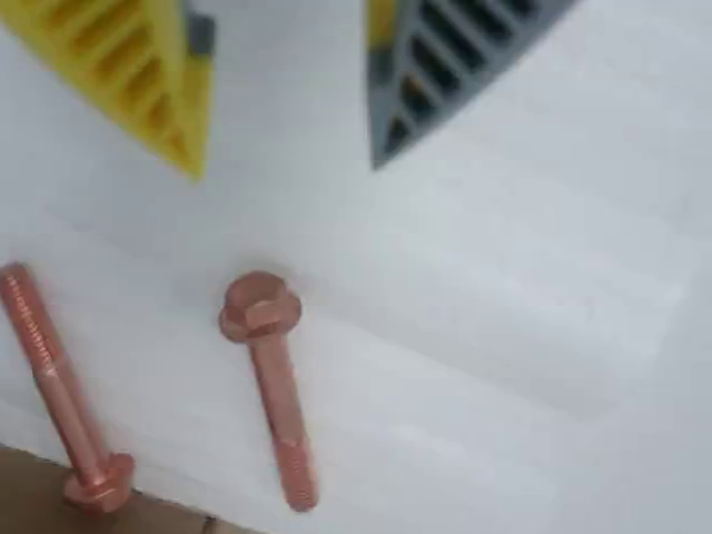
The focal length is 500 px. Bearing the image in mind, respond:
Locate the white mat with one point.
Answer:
(502, 313)

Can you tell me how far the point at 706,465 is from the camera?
0.18m

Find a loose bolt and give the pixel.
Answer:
(272,389)

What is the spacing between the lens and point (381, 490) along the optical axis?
188mm

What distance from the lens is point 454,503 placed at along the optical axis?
18.8 centimetres

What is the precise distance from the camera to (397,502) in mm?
188

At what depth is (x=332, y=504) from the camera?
0.619 feet

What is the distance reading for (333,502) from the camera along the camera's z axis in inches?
7.43

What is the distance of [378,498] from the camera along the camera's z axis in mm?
188

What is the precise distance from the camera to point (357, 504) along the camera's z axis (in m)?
0.19
